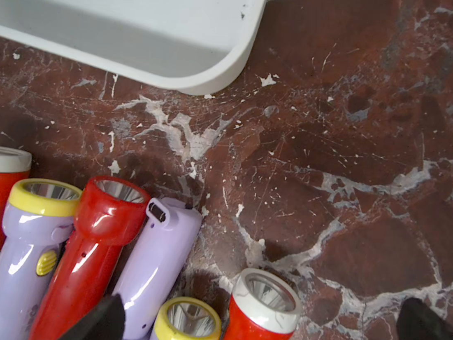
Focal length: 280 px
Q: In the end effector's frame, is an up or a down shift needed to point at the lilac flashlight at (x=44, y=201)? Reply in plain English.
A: For pointing at the lilac flashlight at (x=44, y=201), the required vertical shift in the tool frame is down.
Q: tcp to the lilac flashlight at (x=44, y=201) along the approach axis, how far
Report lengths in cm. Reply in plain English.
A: To be level with the lilac flashlight at (x=44, y=201), the gripper must still advance 9.1cm.
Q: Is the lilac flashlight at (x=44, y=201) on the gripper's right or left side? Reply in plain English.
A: The side of the gripper that the lilac flashlight at (x=44, y=201) is on is the left.
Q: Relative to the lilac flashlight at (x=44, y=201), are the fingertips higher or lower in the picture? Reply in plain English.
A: The fingertips are lower in the picture.
